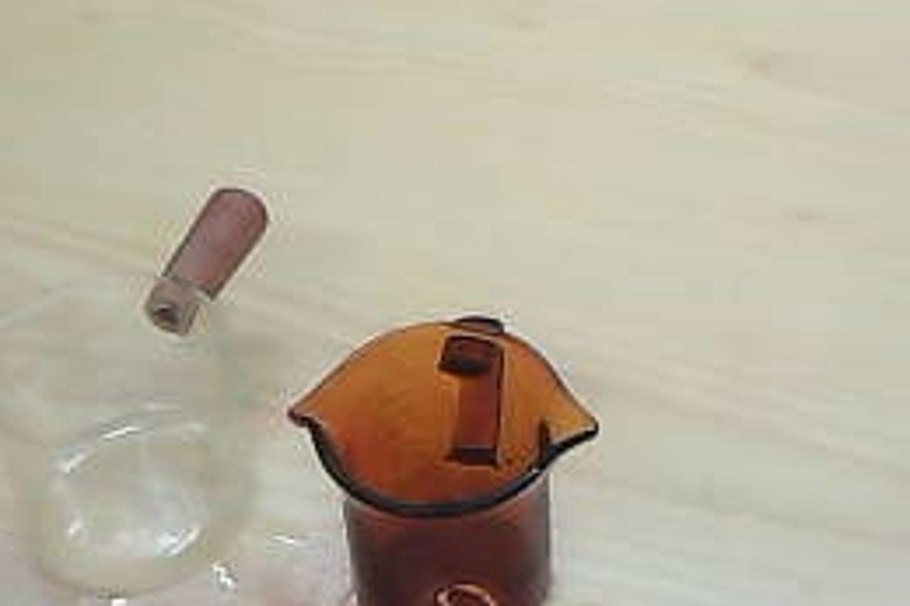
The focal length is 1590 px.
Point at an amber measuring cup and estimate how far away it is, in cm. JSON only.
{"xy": [442, 425], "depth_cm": 39.6}
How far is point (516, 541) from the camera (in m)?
0.370
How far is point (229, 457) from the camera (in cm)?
43.9
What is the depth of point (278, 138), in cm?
55.1
